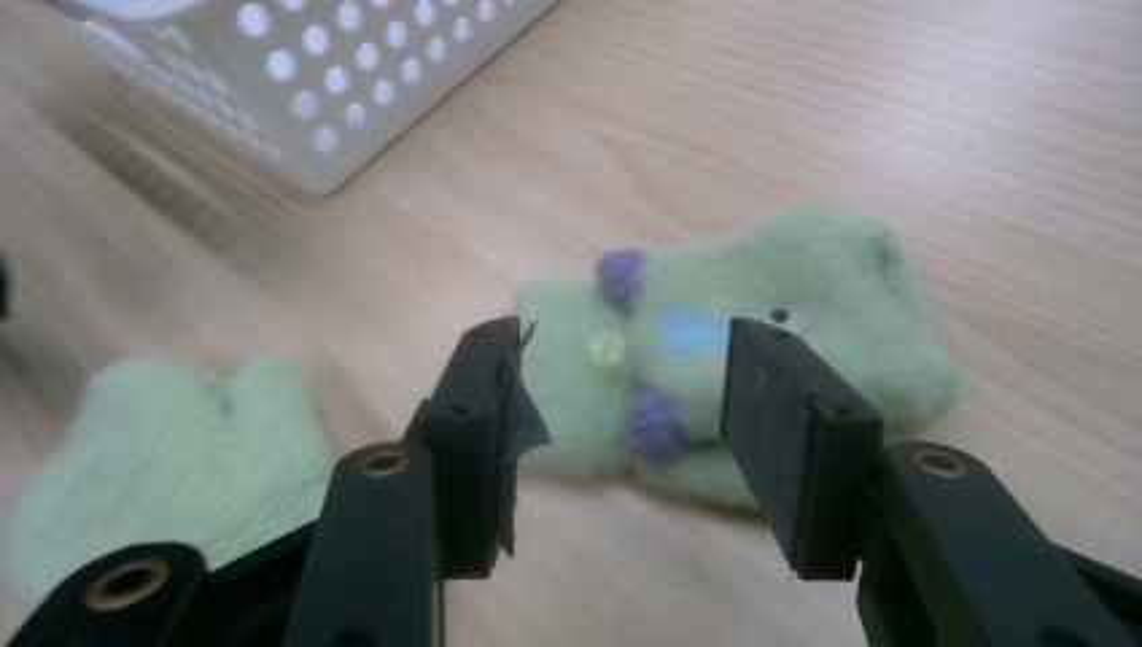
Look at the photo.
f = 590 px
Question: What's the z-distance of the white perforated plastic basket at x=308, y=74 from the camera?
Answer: Approximately 0.196 meters.

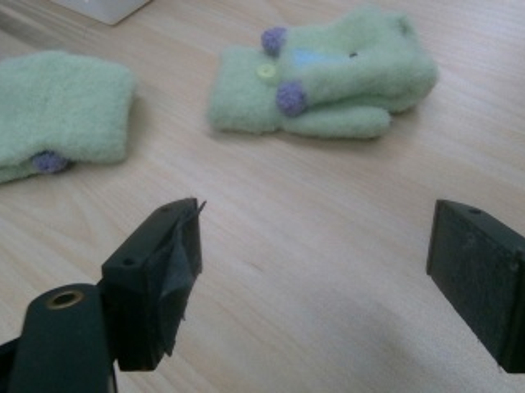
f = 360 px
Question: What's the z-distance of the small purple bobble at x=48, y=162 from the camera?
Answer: Approximately 0.175 meters.

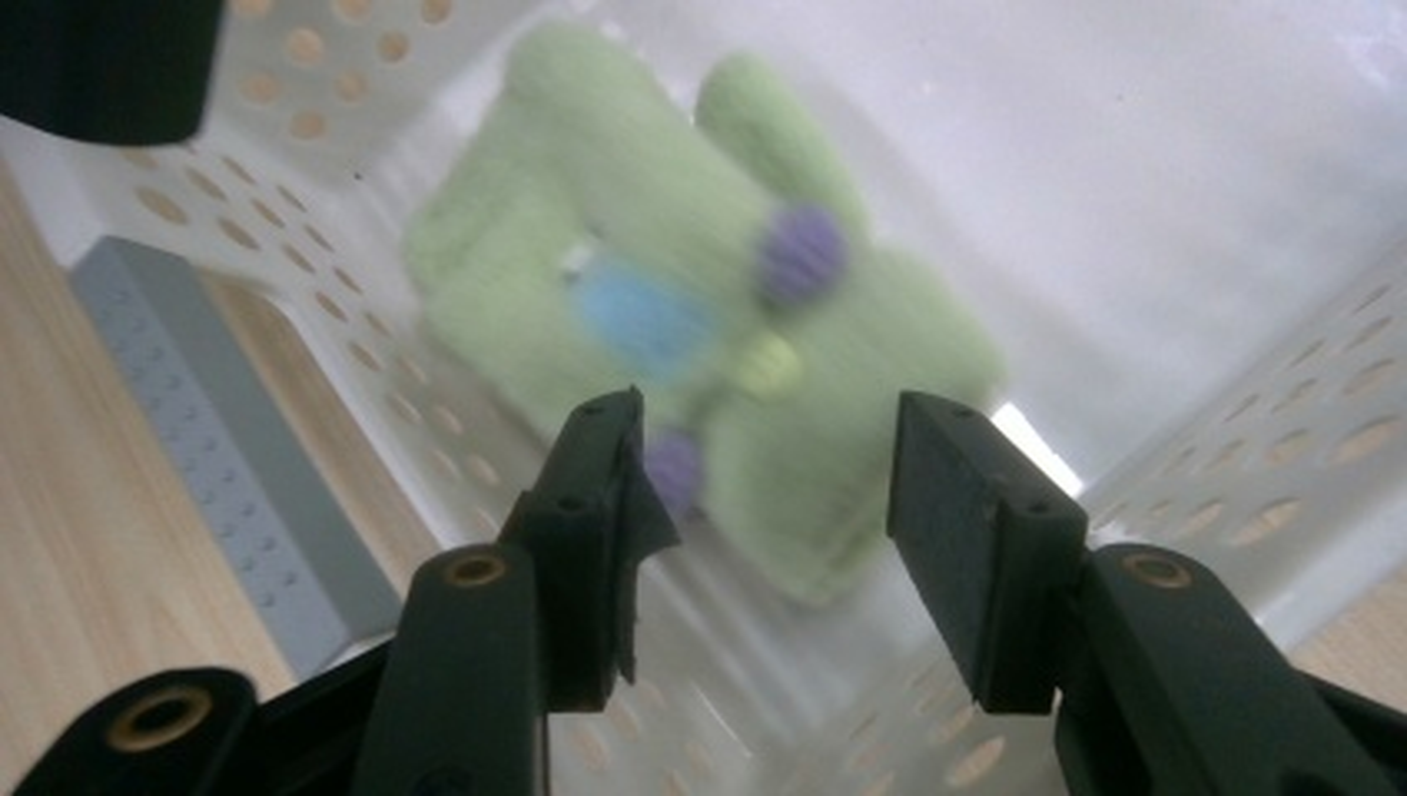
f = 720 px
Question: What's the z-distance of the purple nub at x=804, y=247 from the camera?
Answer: Approximately 0.100 meters.

